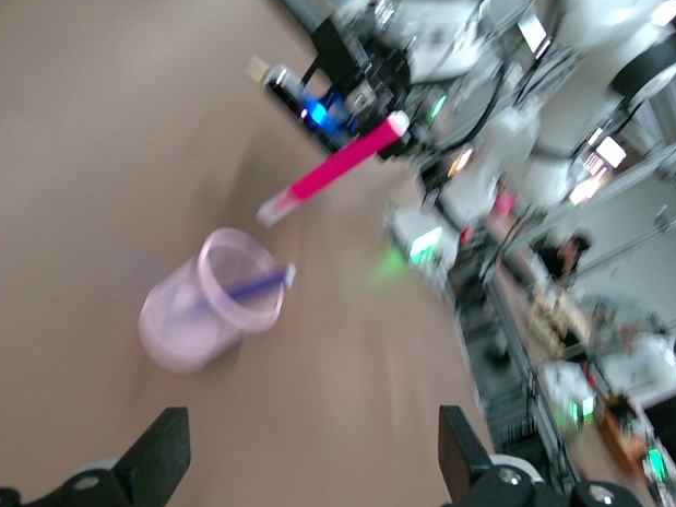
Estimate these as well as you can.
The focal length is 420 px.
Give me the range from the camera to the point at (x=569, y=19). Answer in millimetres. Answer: 561 millimetres
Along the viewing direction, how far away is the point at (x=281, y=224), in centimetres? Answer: 67.6 centimetres
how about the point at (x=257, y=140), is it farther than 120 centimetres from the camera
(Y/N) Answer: N
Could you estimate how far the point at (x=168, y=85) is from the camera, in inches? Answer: 25.5 inches
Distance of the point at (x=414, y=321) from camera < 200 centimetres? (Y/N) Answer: Y
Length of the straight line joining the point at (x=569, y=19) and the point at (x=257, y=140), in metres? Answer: 0.519 metres
